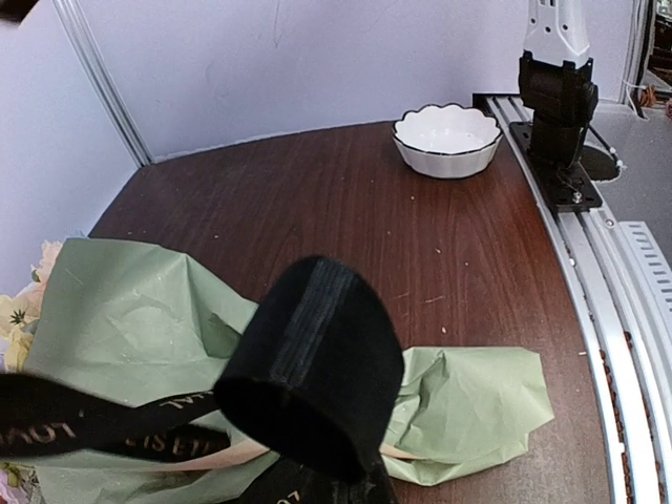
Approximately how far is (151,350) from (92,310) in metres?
0.060

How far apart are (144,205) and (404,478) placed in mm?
566

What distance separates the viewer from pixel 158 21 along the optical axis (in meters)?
0.477

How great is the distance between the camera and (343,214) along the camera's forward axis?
1.321 feet

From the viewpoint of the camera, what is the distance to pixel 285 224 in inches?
16.20

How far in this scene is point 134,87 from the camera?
57.9 centimetres

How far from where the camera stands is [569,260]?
0.969ft

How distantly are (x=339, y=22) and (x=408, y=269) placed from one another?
424 mm

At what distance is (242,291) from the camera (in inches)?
13.93

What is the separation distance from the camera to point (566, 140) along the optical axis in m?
0.335

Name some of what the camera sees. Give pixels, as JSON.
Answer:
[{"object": "black lettered ribbon", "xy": [104, 424]}]

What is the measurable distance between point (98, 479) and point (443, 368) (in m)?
0.275

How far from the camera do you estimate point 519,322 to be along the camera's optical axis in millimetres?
267

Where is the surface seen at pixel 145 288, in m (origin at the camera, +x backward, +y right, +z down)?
(-0.255, -0.161, 0.021)

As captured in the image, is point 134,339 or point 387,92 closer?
point 134,339

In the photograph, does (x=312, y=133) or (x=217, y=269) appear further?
(x=312, y=133)

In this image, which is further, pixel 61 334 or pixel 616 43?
pixel 616 43

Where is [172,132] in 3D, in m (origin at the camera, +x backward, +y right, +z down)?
(-0.659, -0.367, -0.277)
